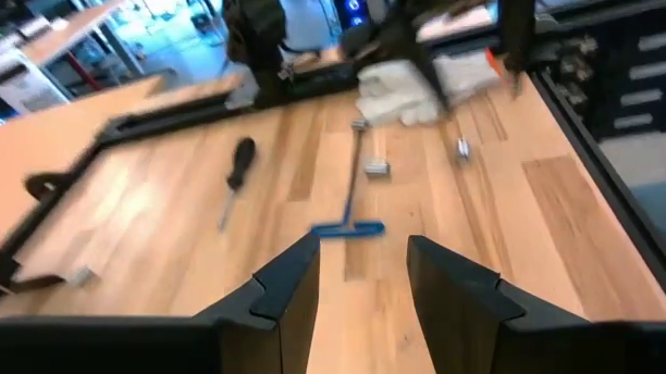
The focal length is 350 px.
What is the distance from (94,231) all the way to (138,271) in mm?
146

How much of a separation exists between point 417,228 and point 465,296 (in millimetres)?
272

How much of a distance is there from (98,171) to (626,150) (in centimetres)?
88.9

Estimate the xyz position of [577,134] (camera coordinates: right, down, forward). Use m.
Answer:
(0.252, -0.054, 0.361)

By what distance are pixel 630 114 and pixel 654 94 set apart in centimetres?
3.7

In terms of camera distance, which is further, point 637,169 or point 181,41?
point 181,41

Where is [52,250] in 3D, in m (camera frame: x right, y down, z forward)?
(-0.395, 0.090, 0.490)

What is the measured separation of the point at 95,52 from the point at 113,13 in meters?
1.220

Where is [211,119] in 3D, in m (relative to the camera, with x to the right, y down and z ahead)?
(-0.212, -0.119, 0.615)

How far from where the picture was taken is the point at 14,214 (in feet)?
2.007

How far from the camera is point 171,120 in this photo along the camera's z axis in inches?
25.36

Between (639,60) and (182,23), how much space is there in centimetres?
511.4

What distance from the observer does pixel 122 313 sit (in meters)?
0.368

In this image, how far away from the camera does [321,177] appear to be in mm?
429

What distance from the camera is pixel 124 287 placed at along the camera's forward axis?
0.395m

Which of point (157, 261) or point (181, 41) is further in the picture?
point (181, 41)

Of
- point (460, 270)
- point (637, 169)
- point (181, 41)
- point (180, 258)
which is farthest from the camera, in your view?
point (181, 41)

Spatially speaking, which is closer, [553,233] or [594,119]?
[553,233]

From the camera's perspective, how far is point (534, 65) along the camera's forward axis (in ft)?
1.508

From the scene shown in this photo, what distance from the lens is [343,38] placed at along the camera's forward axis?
0.294 meters

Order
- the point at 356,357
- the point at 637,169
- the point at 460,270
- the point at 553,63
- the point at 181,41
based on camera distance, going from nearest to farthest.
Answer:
the point at 460,270 → the point at 356,357 → the point at 553,63 → the point at 637,169 → the point at 181,41

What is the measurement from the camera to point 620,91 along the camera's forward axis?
1.674 ft

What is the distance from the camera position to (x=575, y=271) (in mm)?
263
